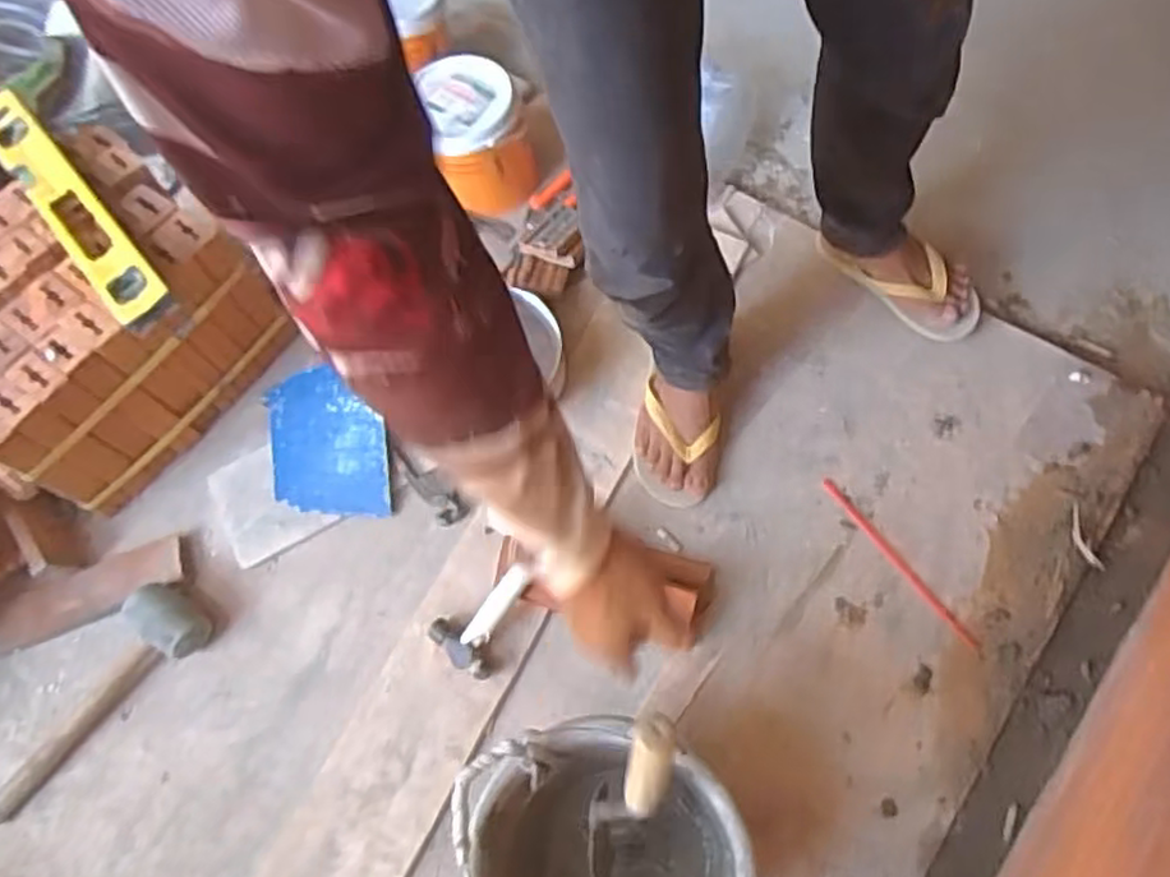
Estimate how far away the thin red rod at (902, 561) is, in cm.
99.9
